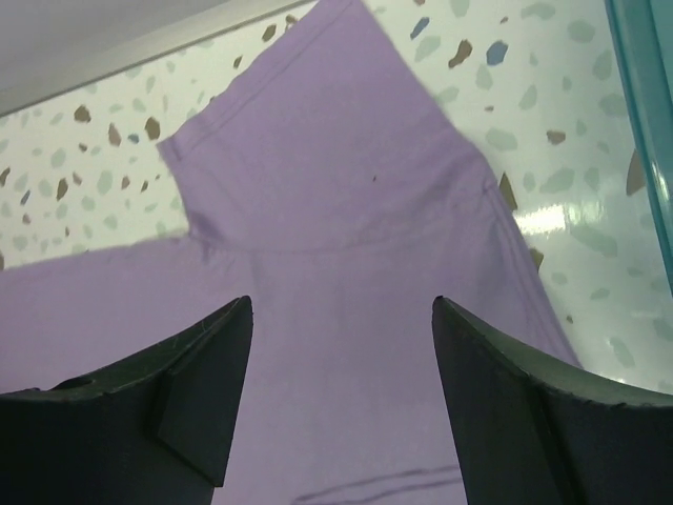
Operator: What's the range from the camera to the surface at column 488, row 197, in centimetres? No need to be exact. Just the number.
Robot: 26
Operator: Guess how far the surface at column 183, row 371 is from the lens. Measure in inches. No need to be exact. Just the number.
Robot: 3
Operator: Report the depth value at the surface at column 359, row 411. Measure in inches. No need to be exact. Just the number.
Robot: 12
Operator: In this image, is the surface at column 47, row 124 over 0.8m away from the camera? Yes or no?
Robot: no
